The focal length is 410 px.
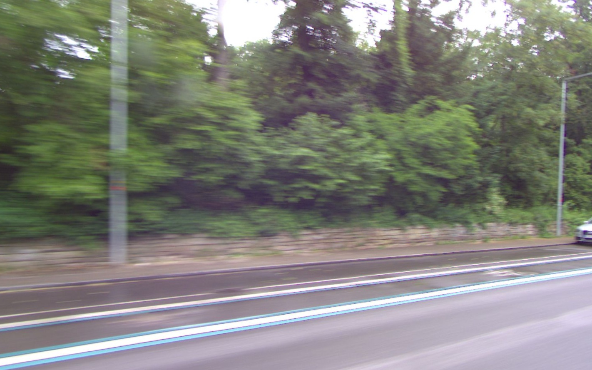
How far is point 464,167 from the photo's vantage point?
19.4 m

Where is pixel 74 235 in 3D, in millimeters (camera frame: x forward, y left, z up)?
(9934, 5605, -1219)

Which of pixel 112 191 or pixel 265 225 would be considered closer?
pixel 112 191

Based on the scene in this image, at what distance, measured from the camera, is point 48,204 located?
31.2 ft

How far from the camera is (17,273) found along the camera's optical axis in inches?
342

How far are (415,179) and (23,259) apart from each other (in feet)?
44.4

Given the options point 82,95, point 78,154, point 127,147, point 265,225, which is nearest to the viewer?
point 78,154

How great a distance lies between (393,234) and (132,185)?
34.1ft

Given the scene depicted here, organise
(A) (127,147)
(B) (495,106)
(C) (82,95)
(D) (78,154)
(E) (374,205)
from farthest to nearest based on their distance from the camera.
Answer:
1. (B) (495,106)
2. (E) (374,205)
3. (C) (82,95)
4. (A) (127,147)
5. (D) (78,154)

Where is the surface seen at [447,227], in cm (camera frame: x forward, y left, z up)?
(1867, -666, -180)

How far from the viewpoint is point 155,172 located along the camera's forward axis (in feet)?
35.2

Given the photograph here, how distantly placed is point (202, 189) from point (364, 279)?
8597mm

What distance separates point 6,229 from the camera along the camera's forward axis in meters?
9.14

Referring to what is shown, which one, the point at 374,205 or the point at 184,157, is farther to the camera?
the point at 374,205

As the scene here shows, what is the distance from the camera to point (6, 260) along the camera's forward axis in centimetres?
903

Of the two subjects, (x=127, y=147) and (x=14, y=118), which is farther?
(x=14, y=118)

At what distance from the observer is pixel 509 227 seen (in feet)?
70.1

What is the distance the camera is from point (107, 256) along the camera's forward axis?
10.3 meters

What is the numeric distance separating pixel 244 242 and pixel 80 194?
5.04 meters

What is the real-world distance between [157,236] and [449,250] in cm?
1003

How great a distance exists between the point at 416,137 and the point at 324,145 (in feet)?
14.6

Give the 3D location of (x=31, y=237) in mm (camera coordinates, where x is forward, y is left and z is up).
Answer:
(9455, 6435, -1208)

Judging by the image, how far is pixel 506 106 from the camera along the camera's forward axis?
72.5 feet
